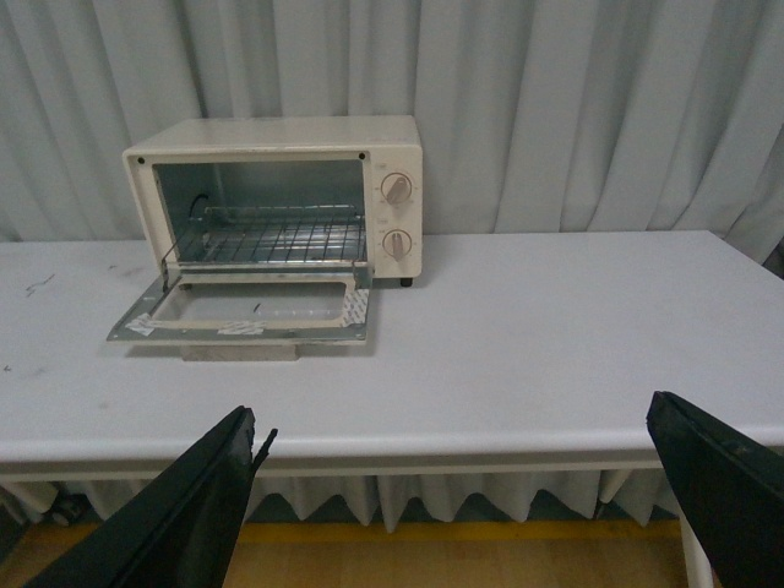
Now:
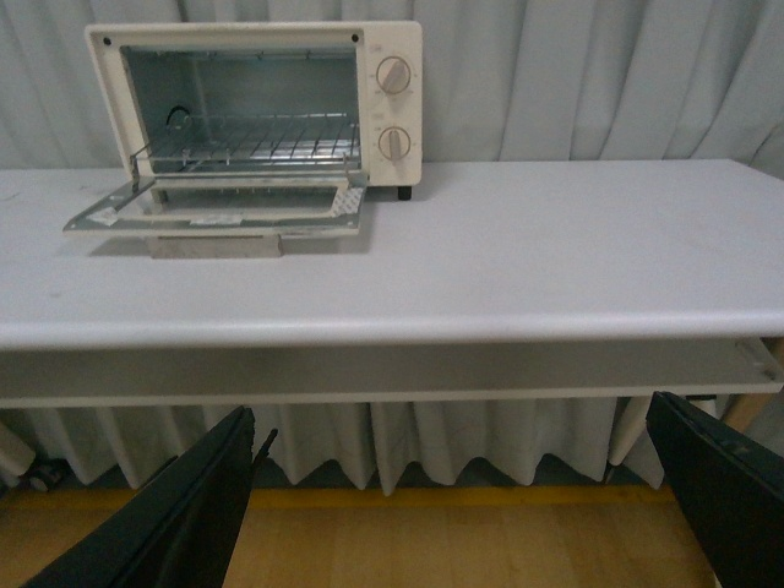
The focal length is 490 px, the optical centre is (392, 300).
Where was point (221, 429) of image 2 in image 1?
on the gripper
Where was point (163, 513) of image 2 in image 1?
on the gripper
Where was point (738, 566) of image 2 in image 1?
on the gripper
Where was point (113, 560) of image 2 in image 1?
on the gripper
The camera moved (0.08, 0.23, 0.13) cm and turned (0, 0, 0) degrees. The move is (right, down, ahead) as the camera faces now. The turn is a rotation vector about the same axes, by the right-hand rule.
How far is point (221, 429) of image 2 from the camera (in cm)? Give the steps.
Same point in image 1: it moves with the camera, so can't triangulate
Estimated depth ≈ 8.9 cm
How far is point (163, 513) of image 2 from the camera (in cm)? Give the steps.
Same point in image 1: it moves with the camera, so can't triangulate
Estimated depth ≈ 7.0 cm
